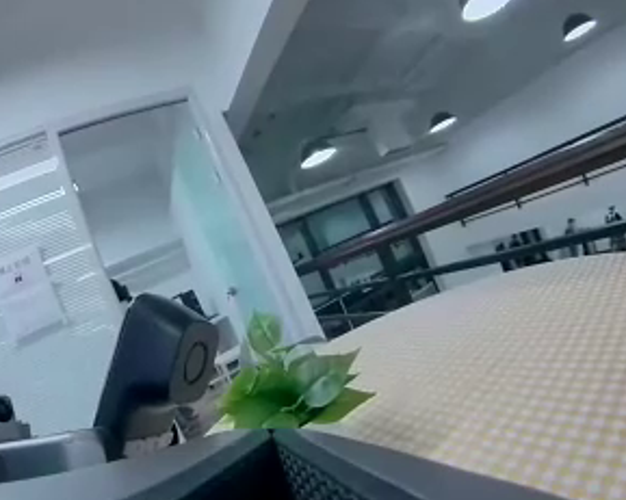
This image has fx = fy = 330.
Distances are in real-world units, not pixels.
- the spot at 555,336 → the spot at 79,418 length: 6.6 feet
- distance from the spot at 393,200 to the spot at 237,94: 16.7 feet
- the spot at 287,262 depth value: 6.7 feet
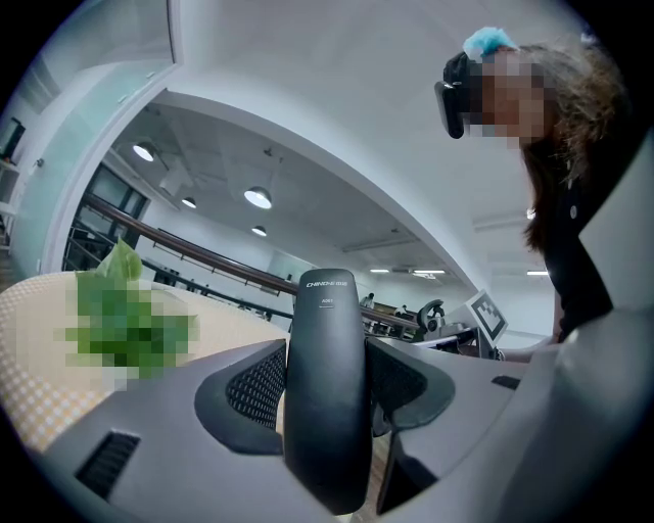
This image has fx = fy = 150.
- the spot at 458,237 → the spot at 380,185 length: 6.9 feet
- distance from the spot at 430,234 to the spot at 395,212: 2.0 feet
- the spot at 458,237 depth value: 7.6 feet
